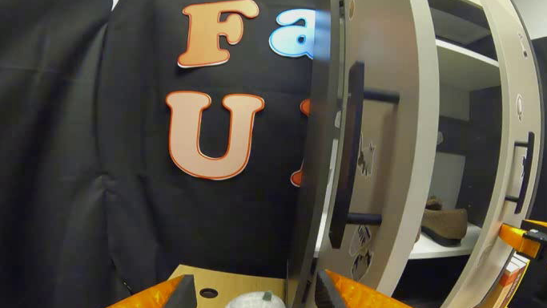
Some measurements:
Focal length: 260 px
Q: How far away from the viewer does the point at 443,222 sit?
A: 43.2 centimeters
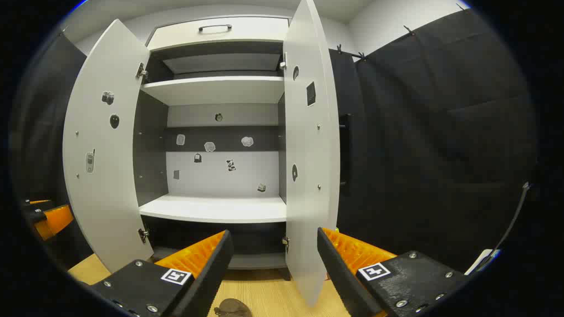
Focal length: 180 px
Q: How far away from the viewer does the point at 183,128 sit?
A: 70.2 centimeters
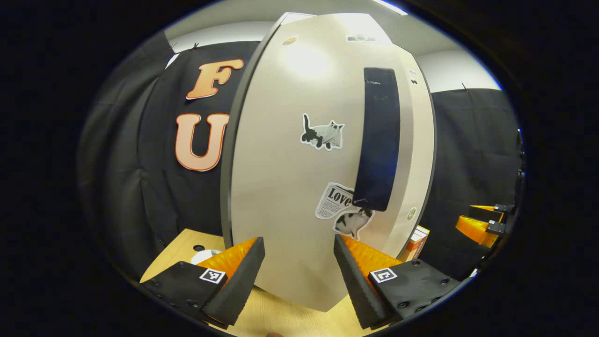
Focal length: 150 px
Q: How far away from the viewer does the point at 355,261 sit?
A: 8.8 centimeters
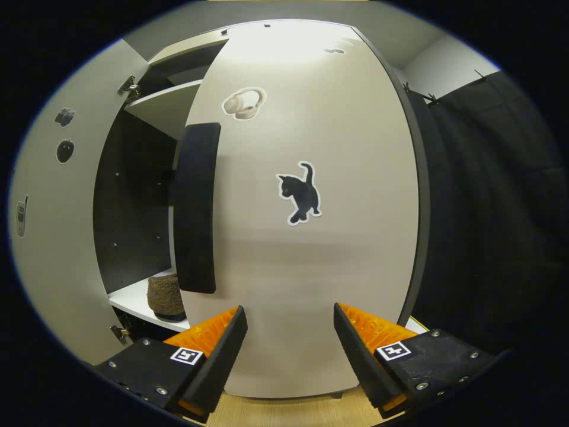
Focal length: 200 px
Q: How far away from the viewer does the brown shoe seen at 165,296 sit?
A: 22.8 centimeters
